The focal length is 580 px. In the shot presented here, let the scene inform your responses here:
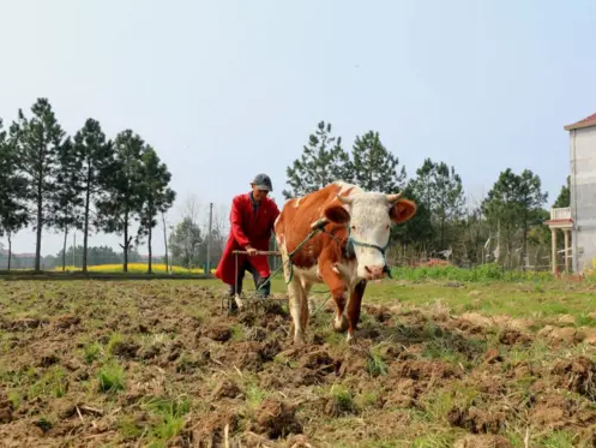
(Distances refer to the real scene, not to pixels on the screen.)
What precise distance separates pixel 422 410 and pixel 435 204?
48189mm

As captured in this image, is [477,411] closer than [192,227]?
Yes

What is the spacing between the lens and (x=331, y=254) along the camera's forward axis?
5892 mm

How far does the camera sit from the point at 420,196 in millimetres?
49096

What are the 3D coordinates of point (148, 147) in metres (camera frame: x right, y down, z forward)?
(-12.06, -6.19, 47.50)

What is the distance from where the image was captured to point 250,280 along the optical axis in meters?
21.9

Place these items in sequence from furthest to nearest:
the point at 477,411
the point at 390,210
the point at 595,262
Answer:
1. the point at 595,262
2. the point at 390,210
3. the point at 477,411

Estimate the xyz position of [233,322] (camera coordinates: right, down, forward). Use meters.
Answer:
(-0.79, 1.21, 7.20)

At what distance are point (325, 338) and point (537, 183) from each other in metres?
50.6

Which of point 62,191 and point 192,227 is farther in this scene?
point 192,227

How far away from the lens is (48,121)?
4080 cm

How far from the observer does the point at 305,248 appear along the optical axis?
6400 mm

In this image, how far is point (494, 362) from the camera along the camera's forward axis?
4.95m

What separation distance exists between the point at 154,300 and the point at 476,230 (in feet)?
129

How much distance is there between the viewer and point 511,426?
3201 mm

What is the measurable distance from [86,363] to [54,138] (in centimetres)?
3956

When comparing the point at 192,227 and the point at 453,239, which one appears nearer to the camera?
the point at 453,239

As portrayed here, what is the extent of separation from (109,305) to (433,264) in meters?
19.1

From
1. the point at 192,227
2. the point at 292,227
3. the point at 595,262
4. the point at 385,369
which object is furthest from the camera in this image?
the point at 192,227

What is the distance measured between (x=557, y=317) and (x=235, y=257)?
4.63 m

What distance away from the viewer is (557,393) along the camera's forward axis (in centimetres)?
379

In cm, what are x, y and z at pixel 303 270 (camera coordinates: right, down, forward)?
(7, 52, 650)

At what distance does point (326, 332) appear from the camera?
6.80 meters
